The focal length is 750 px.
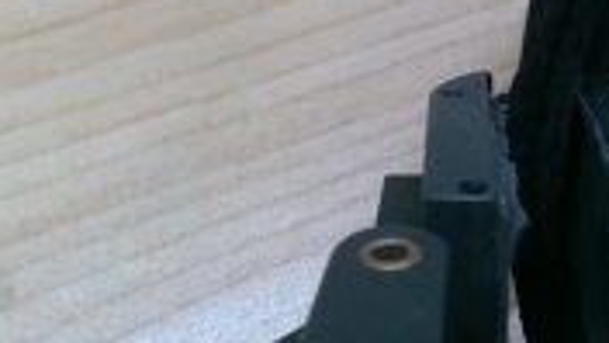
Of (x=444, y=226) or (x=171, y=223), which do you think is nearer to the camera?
(x=444, y=226)

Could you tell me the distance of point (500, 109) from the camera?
0.097 metres

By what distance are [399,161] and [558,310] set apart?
55mm

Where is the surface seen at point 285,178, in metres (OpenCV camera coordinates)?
(-0.003, 0.001, 0.141)

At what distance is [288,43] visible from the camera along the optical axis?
6.04 inches

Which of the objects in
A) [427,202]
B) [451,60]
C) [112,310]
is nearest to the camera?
[427,202]

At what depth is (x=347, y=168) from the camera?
0.142m

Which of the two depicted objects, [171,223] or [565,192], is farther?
[171,223]

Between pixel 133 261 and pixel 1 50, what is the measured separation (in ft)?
0.164

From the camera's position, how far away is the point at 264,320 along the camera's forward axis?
0.131 meters

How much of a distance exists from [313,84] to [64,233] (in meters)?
0.051

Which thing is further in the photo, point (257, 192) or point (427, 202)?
point (257, 192)

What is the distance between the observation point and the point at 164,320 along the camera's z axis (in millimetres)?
131

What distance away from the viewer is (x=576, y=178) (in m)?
0.089

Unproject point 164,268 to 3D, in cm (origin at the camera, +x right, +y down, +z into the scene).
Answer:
(-2.3, 1.6, 13.4)

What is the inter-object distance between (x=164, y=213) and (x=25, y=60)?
41 millimetres

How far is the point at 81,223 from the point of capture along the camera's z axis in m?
0.138

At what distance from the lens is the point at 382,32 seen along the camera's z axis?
0.508ft

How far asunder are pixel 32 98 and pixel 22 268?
32 mm

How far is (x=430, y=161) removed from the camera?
0.083 m

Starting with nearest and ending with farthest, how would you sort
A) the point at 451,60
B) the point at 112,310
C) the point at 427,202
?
the point at 427,202
the point at 112,310
the point at 451,60

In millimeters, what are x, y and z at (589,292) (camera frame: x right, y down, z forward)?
(32, 14, 82)

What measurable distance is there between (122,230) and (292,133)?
0.034 metres
